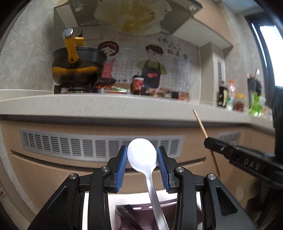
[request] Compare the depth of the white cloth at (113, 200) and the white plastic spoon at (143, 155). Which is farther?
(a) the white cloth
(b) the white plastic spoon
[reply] a
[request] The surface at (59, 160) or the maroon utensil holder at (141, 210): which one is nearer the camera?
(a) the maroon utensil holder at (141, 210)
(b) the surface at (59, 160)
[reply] a
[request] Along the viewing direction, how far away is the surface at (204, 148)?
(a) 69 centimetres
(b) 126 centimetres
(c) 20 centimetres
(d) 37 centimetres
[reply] d
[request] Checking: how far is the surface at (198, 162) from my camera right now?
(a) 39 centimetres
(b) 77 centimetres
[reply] a
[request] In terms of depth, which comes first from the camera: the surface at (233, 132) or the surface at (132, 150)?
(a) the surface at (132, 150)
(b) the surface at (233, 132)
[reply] a
